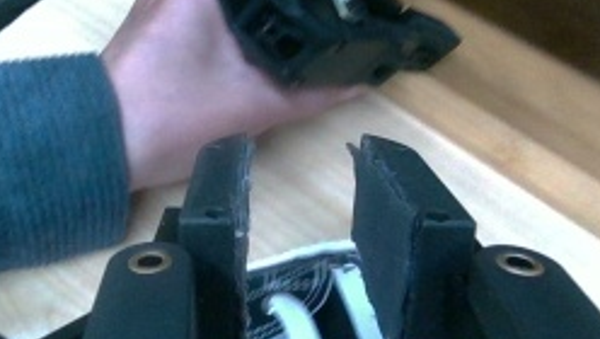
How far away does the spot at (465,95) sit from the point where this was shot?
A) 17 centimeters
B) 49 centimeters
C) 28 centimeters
C
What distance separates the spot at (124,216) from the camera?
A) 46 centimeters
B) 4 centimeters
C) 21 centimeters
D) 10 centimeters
C
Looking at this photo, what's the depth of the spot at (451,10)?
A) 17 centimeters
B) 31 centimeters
B
